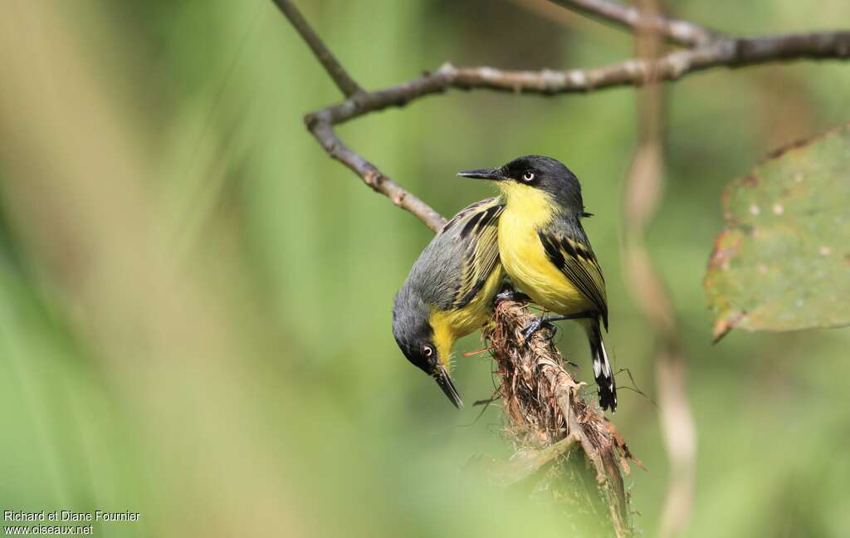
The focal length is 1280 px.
**Question:** Distance of the upright bird near x=553, y=252 from the lens (m)? Leave out the unit.
**Answer:** 0.443

**Question:** Please tell me the depth of point x=481, y=276 as seen from the camera. Report lengths in m. Leave out the unit.
**Answer:** 0.460

**Question:** From the camera, how far is the upside-down bird near x=451, y=291 (m)? Leave out the unit.
**Answer:** 0.458

**Question:** Compare the depth of point x=373, y=264 and point x=222, y=338. Which is farther?
**Answer:** point x=373, y=264

**Question:** How far away does point x=550, y=190 sit from the point where this was shot (m)? Leave out the unit.
**Answer:** 0.458

**Question:** If you measured straight from the upside-down bird near x=451, y=291 to the upright bird near x=553, y=252 with a ruler, what would you get (m)? Leave out the unit.
**Answer:** 0.041

